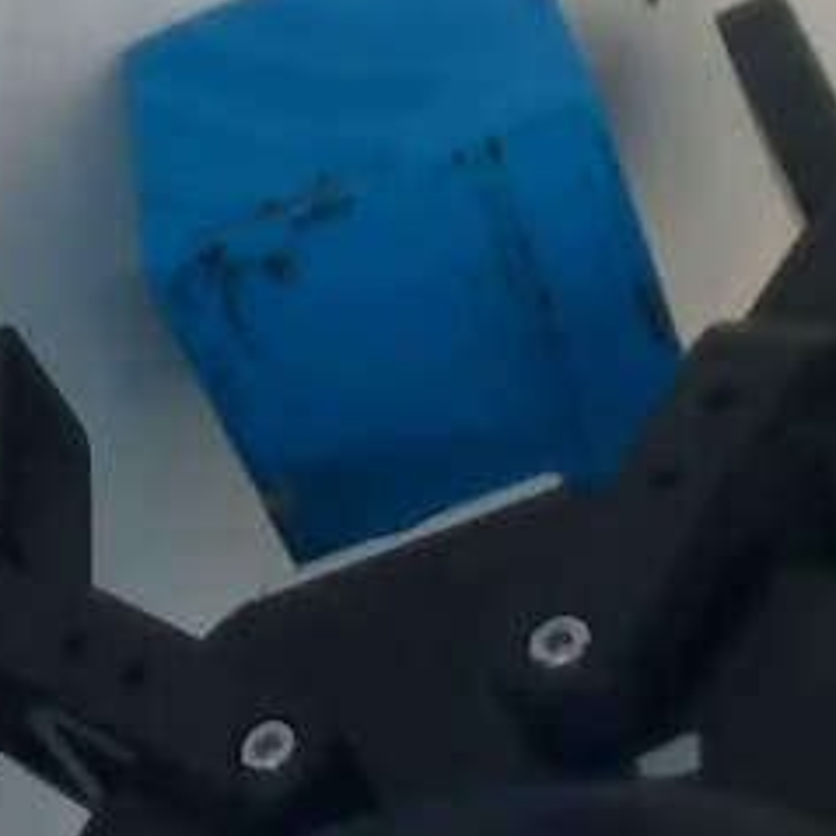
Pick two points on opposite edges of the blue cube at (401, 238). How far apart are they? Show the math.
True size ≈ 4.8 cm
Edges: (172, 335), (614, 150)
Apparent size = √((614 - 172)² + (335 - 150)²) = 479 px
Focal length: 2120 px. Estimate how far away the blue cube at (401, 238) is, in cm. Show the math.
Depth = focal length · true size / apparent size = 2120 · 4.8 / 479 = 21.2 cm
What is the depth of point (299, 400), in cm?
22.8
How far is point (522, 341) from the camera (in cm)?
22.5
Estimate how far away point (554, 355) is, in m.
0.226
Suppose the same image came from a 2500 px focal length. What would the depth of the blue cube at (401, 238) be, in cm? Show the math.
Depth = focal length · true size / apparent size = 2500 · 4.8 / 479 = 25.1 cm
